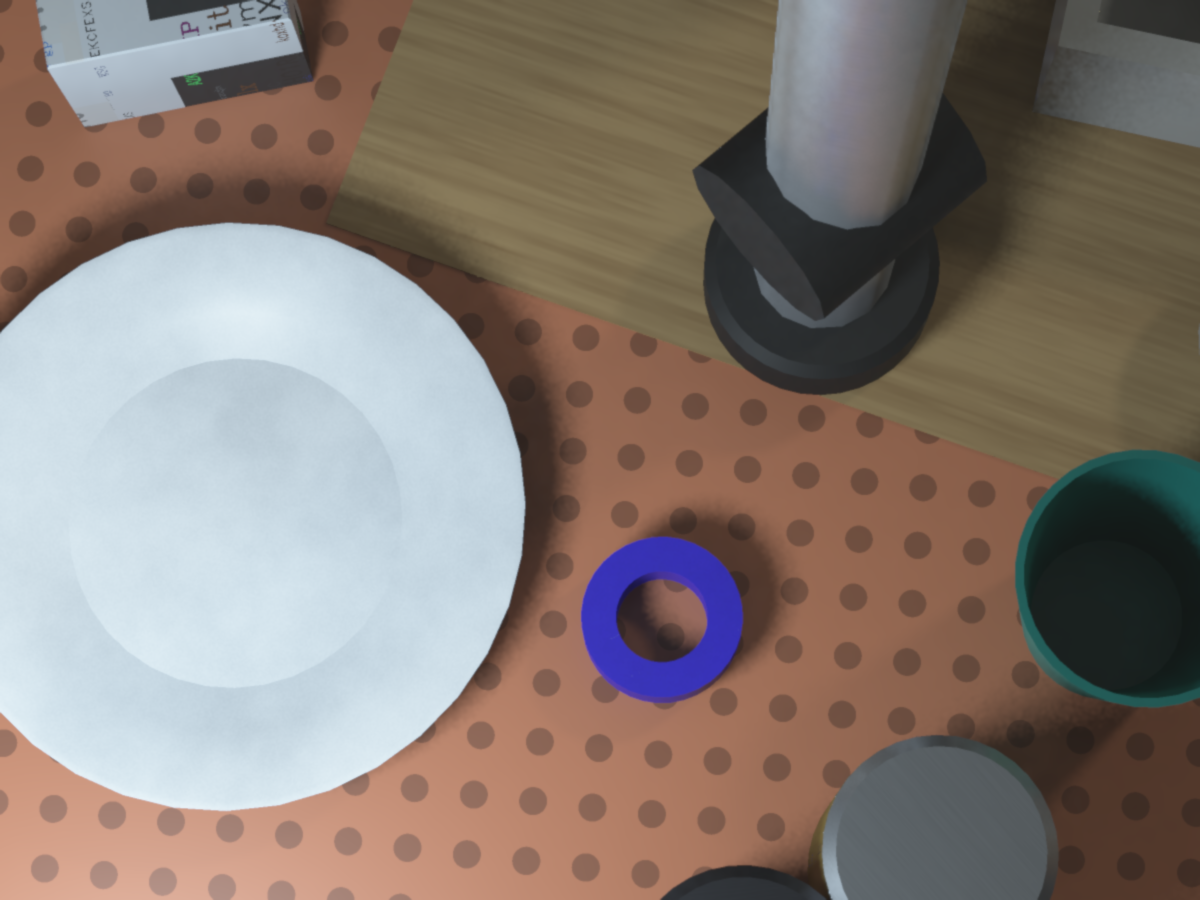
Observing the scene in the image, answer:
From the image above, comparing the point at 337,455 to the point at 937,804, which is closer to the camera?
the point at 937,804

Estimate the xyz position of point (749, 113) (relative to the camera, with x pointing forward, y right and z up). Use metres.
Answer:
(1.113, 0.055, 0.123)

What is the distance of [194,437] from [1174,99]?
14.40 inches

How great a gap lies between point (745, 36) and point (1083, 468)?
0.745ft

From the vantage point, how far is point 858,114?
81.9 cm

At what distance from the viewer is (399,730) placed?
1.05m

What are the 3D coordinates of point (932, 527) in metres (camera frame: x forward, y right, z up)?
(1.084, 0.118, -0.028)

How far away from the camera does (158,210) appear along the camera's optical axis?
43.78 inches

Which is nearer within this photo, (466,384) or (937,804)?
(937,804)

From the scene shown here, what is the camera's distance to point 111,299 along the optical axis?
108.7 centimetres

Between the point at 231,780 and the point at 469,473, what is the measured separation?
135 mm

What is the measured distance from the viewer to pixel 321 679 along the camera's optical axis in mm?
1072

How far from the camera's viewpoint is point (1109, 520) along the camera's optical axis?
3.462 feet

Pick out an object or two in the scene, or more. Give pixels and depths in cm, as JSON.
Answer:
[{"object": "plate", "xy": [245, 516], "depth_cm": 108.6}]

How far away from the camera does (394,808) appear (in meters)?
1.07

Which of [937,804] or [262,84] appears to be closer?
[937,804]

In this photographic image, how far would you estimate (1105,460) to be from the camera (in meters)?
0.99

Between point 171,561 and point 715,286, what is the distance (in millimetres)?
216
